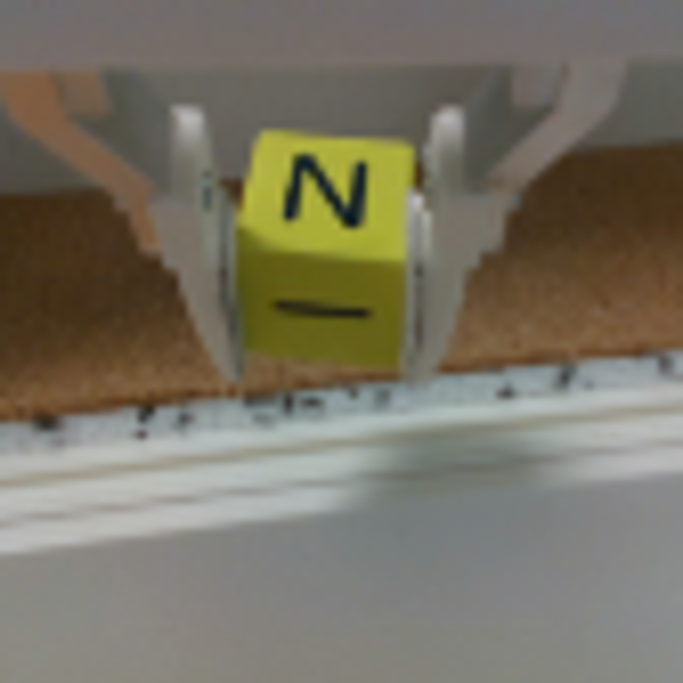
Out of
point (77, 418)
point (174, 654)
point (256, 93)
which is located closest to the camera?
point (174, 654)

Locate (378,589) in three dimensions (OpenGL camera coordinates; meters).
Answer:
(0.007, -0.061, -0.212)

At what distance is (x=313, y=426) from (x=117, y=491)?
57mm

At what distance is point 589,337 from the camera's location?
0.265 meters

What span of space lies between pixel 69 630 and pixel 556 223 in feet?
0.878

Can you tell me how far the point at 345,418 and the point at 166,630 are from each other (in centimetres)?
7.6

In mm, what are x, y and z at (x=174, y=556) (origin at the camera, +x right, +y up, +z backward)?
(-42, -52, -209)

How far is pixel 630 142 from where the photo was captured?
1.711 feet

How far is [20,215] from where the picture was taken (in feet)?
1.420

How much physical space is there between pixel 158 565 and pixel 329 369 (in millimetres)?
76

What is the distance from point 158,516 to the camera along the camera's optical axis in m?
0.214

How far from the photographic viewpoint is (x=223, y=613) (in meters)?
0.207

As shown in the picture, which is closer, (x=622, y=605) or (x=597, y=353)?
(x=622, y=605)

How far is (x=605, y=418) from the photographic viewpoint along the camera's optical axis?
24.3 cm

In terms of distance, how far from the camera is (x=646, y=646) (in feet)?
0.714

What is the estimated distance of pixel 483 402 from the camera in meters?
0.253

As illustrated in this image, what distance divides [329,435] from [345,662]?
2.40 inches

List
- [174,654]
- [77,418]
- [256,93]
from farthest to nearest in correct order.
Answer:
[256,93]
[77,418]
[174,654]

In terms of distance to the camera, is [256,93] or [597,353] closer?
[597,353]

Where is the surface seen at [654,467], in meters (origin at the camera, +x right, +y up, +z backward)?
(0.080, -0.033, -0.227)

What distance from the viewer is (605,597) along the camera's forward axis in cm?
21.7

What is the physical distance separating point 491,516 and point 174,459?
8.6 cm

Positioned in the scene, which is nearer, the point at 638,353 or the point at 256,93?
the point at 638,353
